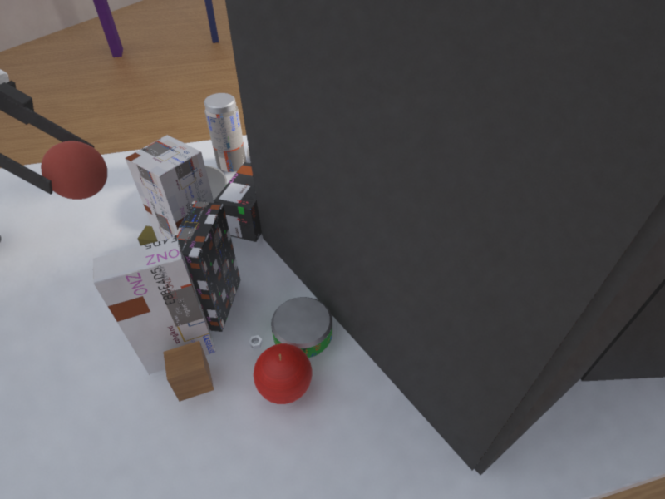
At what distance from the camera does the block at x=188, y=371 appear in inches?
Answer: Depth: 20.5 in.
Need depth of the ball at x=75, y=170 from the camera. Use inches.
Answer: 18.5 in or so.
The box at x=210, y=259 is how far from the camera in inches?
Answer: The box at x=210, y=259 sits about 21.9 in away.
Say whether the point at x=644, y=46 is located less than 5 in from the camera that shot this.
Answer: No
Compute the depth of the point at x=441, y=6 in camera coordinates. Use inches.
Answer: Roughly 10.5 in.
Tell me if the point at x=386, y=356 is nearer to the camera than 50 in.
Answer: Yes
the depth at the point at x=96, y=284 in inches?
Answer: Roughly 17.6 in from the viewpoint.
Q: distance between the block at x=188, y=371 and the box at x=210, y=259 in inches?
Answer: They're about 5.4 in apart.
